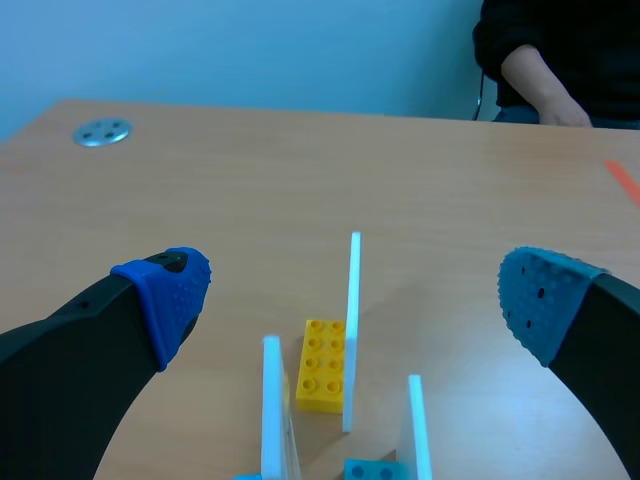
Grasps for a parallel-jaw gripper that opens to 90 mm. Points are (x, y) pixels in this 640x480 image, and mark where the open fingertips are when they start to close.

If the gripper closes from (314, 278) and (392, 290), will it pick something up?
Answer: Yes

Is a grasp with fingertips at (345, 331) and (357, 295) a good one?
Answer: No

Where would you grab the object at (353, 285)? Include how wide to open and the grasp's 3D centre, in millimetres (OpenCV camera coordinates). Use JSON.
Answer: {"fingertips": [[329, 311], [374, 313]], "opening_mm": 28, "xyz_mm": [17, 39, 240]}

